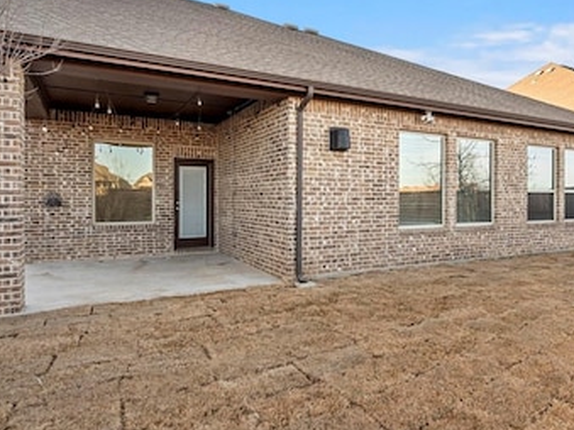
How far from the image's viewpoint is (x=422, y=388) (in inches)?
117

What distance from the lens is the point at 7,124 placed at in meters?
5.19

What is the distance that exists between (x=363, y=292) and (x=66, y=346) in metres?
3.31

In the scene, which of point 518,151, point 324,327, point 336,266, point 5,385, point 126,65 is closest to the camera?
point 5,385

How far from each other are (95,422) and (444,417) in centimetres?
197

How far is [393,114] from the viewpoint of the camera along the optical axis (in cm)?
752

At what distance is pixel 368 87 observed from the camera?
7.18m

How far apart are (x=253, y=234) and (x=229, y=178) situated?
5.71ft

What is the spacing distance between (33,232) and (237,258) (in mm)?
3782

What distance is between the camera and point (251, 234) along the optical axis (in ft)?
27.2

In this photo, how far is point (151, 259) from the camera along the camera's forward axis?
9.38 meters

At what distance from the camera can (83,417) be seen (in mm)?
2889

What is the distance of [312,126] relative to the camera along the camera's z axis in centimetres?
692

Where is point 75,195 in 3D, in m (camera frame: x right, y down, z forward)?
(-3.93, -0.39, 9.48)

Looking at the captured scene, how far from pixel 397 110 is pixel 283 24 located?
17.8 feet

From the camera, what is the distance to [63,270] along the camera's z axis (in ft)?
27.5

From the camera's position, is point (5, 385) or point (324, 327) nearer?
point (5, 385)

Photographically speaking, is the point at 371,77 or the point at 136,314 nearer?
the point at 136,314

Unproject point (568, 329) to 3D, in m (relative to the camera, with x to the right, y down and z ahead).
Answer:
(2.68, 1.09, 4.07)

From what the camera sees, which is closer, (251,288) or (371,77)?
(251,288)

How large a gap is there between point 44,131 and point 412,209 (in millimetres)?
6980

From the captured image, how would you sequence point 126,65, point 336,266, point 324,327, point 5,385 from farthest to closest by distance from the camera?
point 336,266 > point 126,65 > point 324,327 > point 5,385

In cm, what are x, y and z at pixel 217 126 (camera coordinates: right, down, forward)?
(-144, -196, 1037)
